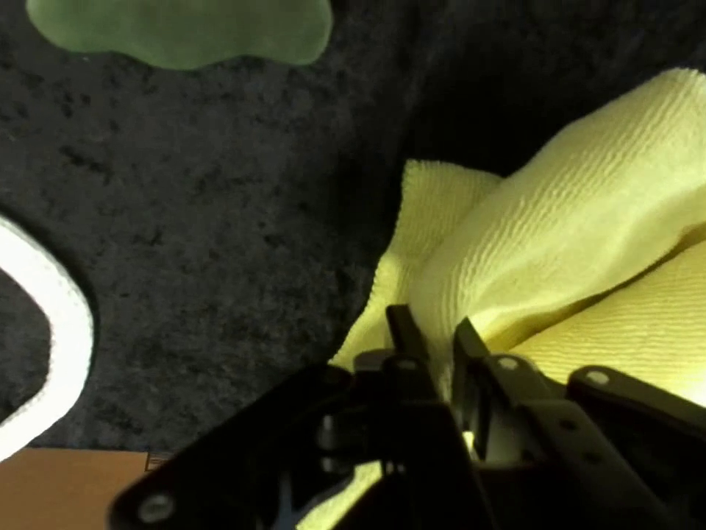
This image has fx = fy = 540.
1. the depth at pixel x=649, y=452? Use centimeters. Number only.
11.1
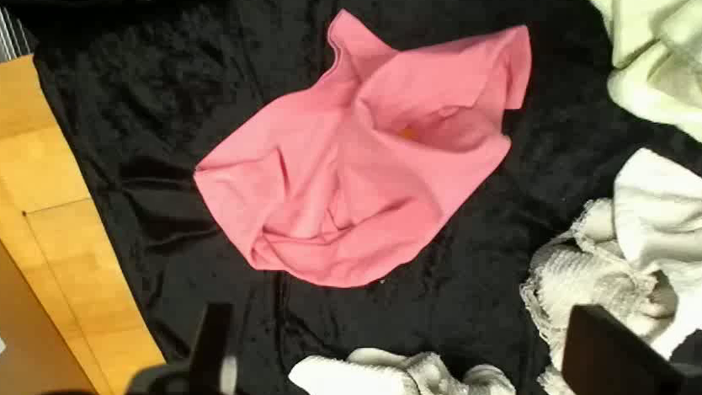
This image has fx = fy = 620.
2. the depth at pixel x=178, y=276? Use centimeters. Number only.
61.4
